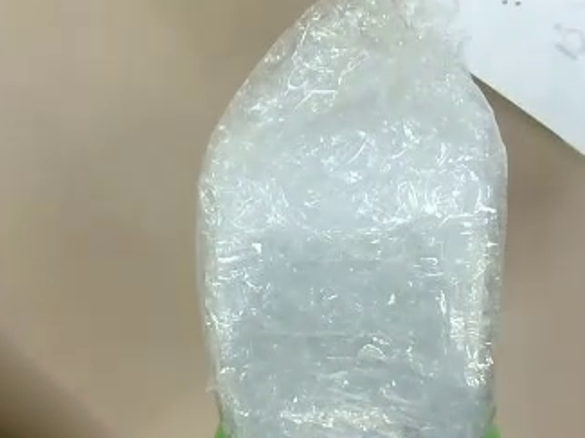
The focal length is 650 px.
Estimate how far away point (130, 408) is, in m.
0.374
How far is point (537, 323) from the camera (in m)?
0.338
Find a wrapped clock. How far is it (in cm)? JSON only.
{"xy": [355, 337], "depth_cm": 11.6}
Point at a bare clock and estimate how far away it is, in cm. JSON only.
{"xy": [576, 35], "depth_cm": 22.8}
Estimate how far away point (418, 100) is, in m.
0.109
